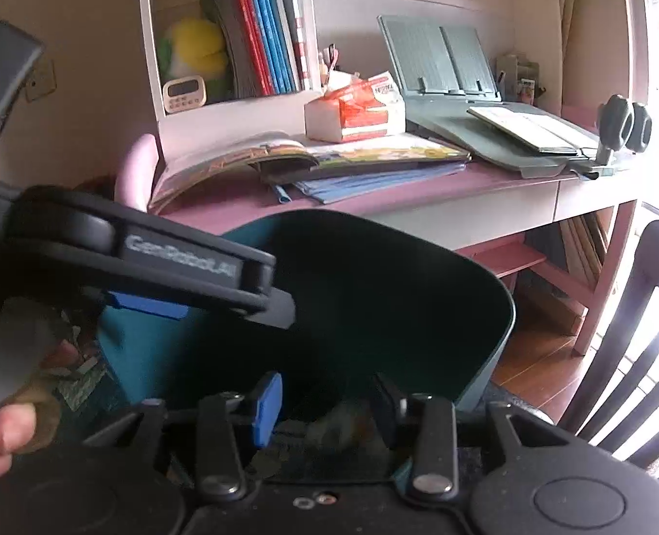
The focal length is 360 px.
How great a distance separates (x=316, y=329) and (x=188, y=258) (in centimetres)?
25.1

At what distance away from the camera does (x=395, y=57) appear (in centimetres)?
69.0

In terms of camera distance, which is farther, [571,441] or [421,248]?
[421,248]

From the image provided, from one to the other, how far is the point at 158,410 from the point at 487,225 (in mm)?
445

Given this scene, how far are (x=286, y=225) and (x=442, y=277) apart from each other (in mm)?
141

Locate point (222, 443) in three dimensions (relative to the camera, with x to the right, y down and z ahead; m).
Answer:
(-0.023, 0.036, 0.067)

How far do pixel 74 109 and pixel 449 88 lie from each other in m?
0.860

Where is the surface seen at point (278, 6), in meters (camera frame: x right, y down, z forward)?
(-0.088, -0.457, 0.502)

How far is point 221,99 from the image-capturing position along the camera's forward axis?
1.964ft

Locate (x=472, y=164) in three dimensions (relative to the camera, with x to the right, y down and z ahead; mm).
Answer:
(180, -133, 418)

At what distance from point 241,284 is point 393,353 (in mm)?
217

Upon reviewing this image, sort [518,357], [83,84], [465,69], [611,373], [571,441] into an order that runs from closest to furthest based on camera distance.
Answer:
[571,441], [611,373], [83,84], [465,69], [518,357]

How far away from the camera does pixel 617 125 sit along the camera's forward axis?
0.337 metres

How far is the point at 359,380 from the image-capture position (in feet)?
1.129

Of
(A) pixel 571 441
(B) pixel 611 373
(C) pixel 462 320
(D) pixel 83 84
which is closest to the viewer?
(A) pixel 571 441

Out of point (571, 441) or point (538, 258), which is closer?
point (571, 441)

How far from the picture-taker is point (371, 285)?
30.9 cm

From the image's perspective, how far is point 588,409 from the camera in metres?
0.374

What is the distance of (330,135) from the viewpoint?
0.476 meters

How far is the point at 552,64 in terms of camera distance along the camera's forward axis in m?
0.820

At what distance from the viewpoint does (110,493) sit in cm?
4.4

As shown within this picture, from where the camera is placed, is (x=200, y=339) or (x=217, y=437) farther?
(x=200, y=339)

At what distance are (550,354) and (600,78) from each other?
3.057 ft
